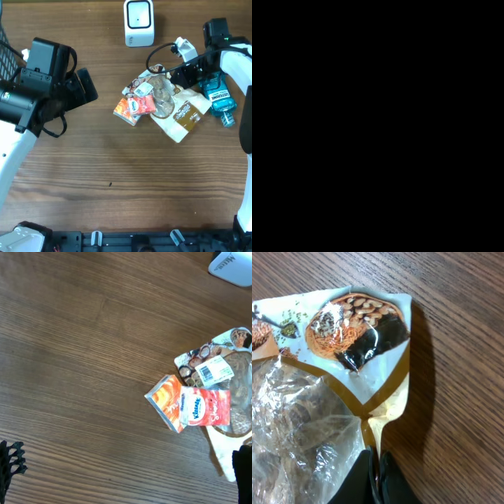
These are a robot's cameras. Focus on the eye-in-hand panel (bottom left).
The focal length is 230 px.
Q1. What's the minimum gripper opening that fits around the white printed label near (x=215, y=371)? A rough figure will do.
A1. About 2 inches, judging by the image.

